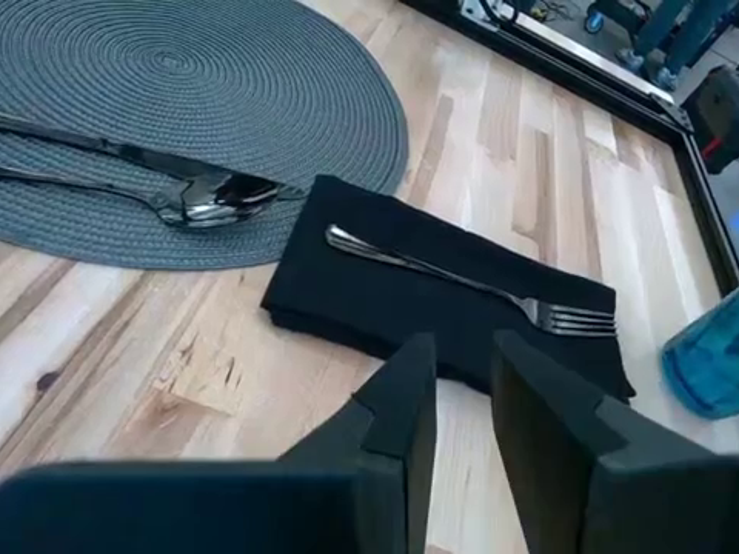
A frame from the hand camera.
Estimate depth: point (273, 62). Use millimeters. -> Approximately 425 millimeters.
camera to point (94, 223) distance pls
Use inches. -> Around 10.8 inches.
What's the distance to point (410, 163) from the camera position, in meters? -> It's 0.403 meters away.
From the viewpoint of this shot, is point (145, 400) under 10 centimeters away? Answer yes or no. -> No.
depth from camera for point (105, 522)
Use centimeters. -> I'd estimate 3.6 centimeters.
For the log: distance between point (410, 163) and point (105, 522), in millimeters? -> The distance is about 386 millimeters.
